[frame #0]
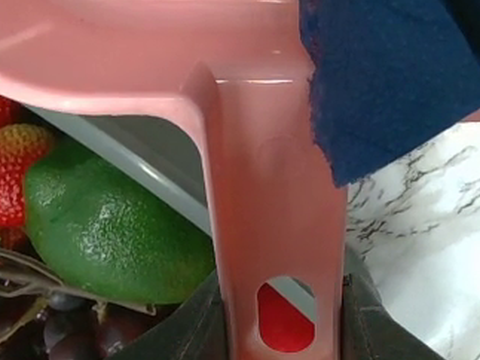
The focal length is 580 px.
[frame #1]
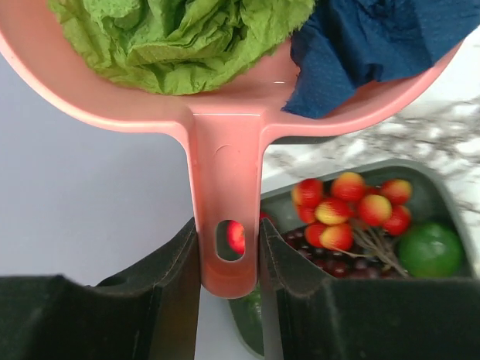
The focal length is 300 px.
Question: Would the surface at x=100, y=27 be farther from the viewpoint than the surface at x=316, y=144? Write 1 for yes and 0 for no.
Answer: 0

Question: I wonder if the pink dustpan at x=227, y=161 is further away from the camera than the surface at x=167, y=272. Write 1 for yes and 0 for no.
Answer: 1

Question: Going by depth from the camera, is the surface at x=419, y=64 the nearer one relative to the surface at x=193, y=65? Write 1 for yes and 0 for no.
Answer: 1

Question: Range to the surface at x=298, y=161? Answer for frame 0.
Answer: It's 109 mm away.

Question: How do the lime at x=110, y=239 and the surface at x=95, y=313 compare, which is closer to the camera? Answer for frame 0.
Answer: The lime at x=110, y=239, I think.

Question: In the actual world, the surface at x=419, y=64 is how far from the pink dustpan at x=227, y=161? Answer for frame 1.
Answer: It's about 68 mm.

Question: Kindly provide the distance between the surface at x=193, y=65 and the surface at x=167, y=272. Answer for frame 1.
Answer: My estimate is 76 mm.

